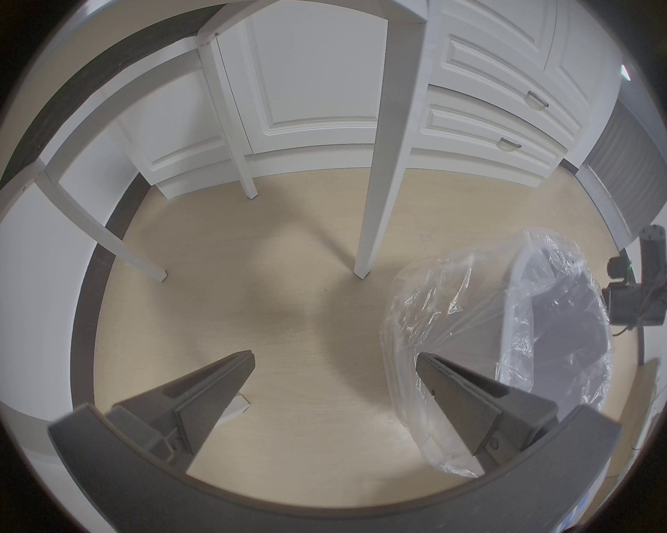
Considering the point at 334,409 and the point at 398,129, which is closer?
the point at 398,129

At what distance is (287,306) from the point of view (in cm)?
32.8

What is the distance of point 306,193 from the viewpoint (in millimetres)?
461

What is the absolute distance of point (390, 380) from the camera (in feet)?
0.863

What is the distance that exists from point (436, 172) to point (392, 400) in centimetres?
64.5

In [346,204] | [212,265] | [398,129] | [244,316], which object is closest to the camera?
[398,129]

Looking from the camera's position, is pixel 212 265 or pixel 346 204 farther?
pixel 346 204

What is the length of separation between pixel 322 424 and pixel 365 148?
636 mm

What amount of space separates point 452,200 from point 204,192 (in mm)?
772

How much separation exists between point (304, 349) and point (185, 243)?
422 millimetres

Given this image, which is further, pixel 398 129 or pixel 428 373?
pixel 398 129

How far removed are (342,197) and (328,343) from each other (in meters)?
0.348

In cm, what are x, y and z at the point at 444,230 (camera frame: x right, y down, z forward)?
(27.6, -9.2, 40.0)

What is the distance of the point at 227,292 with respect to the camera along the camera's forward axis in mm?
341

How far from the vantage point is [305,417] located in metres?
0.241

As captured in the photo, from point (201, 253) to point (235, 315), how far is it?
0.200 metres

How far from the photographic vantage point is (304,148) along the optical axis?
0.435 metres

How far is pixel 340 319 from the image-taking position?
1.037 ft

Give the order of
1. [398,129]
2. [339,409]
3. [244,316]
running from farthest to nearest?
1. [244,316]
2. [339,409]
3. [398,129]

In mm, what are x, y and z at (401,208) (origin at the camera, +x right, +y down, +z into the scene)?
(174, -149, 432)

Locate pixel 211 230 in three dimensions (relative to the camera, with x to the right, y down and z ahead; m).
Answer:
(-0.321, -0.096, 0.415)

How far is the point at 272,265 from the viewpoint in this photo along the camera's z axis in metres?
0.366

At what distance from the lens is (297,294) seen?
1.110 ft
